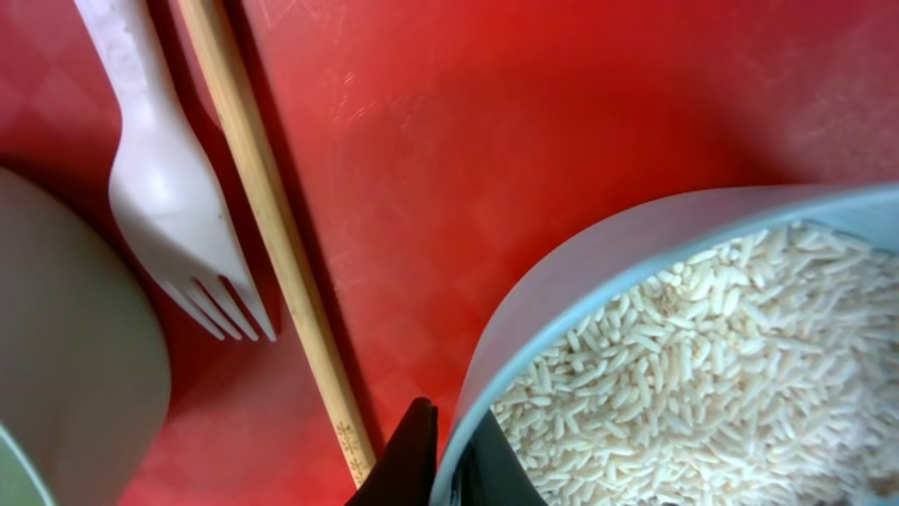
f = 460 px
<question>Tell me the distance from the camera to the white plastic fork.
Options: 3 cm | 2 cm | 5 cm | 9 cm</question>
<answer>9 cm</answer>
